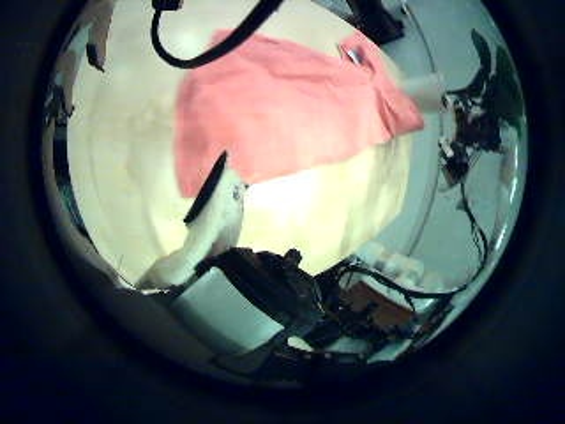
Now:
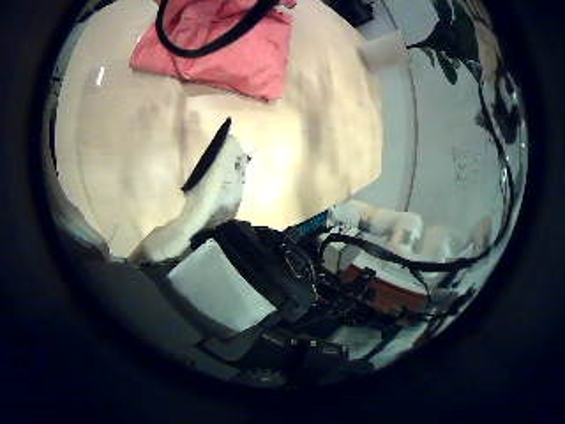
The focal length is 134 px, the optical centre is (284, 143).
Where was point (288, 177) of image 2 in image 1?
[326, 244]
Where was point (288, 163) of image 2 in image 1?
[328, 235]
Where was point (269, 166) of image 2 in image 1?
[313, 242]
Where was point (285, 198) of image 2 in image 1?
[320, 257]
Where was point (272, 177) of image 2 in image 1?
[314, 248]
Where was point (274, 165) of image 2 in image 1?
[317, 239]
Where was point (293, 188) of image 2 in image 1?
[328, 249]
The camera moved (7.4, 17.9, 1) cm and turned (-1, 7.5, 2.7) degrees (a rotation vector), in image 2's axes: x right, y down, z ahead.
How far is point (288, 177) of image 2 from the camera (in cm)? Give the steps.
In image 1: (326, 244)
Lens distortion: too large to triangulate
Depth ≈ 29.5 cm
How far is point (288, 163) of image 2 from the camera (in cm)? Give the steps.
In image 1: (328, 235)
Lens distortion: too large to triangulate
Depth ≈ 29.3 cm
